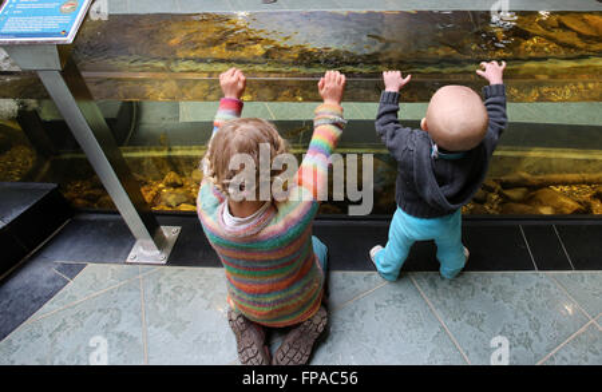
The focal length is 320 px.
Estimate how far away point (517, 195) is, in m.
2.08
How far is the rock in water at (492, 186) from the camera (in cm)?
206.2
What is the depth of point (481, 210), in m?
2.08
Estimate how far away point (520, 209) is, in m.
2.07
